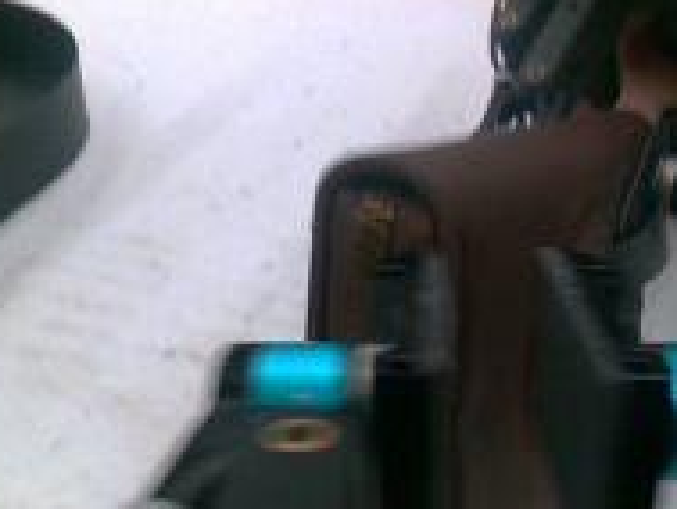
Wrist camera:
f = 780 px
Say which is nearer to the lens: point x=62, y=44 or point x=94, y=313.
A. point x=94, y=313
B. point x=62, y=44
A. point x=94, y=313

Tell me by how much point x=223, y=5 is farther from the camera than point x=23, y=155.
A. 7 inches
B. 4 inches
A. 7 inches

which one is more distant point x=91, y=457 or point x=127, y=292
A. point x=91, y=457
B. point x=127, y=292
B. point x=127, y=292

